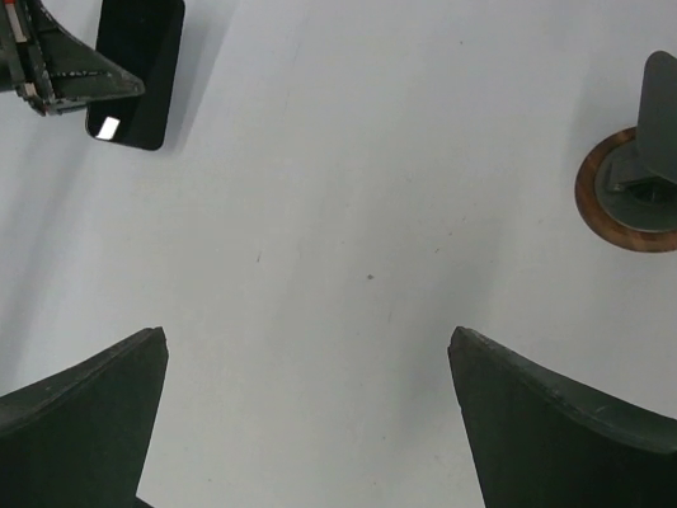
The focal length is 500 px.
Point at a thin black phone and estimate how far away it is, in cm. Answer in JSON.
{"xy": [142, 15], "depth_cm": 45.6}
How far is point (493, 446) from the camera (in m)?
0.12
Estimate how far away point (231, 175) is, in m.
0.48
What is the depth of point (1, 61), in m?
0.40
